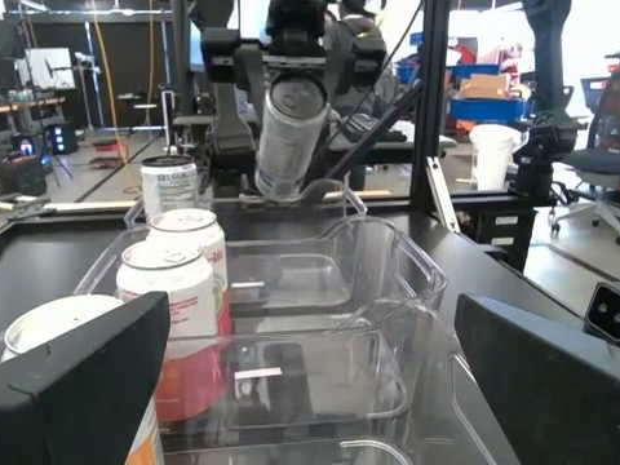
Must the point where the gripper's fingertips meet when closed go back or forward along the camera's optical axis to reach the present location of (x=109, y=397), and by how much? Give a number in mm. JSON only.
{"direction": "back", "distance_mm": 36}

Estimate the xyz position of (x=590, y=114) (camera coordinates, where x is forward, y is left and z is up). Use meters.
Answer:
(3.719, -2.398, 1.010)

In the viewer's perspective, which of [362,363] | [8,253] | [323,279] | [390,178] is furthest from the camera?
[390,178]

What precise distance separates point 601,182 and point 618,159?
0.655ft

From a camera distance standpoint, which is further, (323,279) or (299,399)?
(323,279)

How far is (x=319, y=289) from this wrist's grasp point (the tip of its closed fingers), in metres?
0.36

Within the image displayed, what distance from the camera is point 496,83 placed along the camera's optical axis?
4450 millimetres

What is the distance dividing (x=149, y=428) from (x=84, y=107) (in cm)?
421.9

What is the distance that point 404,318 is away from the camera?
0.910ft

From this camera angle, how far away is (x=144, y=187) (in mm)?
408

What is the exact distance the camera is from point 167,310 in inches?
4.00

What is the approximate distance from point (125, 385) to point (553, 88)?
87.3 cm

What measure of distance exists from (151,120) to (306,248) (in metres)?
3.79

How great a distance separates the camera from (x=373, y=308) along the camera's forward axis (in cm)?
39.8

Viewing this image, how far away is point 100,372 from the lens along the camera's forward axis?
0.07 meters

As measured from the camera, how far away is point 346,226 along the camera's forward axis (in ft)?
1.46

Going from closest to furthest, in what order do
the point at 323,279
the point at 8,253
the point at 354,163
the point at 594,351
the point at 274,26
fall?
the point at 594,351, the point at 274,26, the point at 323,279, the point at 8,253, the point at 354,163

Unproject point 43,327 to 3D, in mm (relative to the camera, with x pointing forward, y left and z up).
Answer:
(175, 117, -42)

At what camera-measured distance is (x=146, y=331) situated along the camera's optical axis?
8.8 centimetres

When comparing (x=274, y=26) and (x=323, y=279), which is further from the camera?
(x=323, y=279)

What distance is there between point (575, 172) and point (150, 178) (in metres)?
3.72

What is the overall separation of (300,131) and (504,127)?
4.41m

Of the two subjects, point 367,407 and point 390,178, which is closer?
point 367,407

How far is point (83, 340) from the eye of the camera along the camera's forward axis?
7.2 centimetres

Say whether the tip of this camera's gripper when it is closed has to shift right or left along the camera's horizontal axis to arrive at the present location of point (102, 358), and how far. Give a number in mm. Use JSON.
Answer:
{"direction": "left", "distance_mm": 40}

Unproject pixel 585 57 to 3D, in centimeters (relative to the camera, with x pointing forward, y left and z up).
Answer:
(370.2, -234.2, 148.9)

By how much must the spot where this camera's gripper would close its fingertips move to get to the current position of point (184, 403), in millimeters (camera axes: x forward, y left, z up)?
(170, 89, -97)
